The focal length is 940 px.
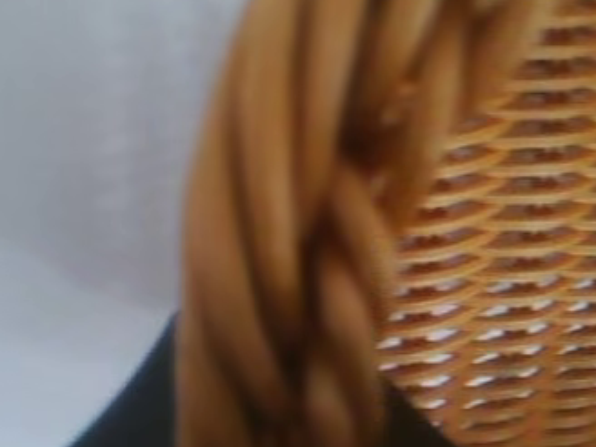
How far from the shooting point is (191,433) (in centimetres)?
8.7

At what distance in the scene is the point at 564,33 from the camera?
15.8 centimetres

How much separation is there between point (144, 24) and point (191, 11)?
0.01 m

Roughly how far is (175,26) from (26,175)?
0.04 m

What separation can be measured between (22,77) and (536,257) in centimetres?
10.7

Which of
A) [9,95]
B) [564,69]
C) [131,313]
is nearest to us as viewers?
[564,69]

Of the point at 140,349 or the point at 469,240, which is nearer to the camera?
the point at 469,240

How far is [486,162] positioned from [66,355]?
10.9cm

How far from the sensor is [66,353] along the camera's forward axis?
0.711 feet

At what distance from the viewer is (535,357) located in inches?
7.28

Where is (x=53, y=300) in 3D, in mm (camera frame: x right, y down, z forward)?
(-55, 17, 210)

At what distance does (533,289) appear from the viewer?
0.584ft

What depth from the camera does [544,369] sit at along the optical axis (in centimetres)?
18.7

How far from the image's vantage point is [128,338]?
0.22 metres

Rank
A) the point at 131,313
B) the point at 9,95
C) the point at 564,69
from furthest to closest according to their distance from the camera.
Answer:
1. the point at 131,313
2. the point at 9,95
3. the point at 564,69

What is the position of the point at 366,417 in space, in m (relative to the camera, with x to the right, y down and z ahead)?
(0.006, 0.018, 0.091)

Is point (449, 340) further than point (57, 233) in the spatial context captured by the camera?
No

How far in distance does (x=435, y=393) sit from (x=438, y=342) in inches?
0.44

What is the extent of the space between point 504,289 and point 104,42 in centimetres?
9.3

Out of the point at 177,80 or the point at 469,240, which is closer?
the point at 469,240

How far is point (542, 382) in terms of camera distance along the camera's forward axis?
188mm

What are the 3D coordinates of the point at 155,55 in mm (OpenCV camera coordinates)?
(-30, -35, 195)

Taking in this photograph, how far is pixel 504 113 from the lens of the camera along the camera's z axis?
0.529 ft
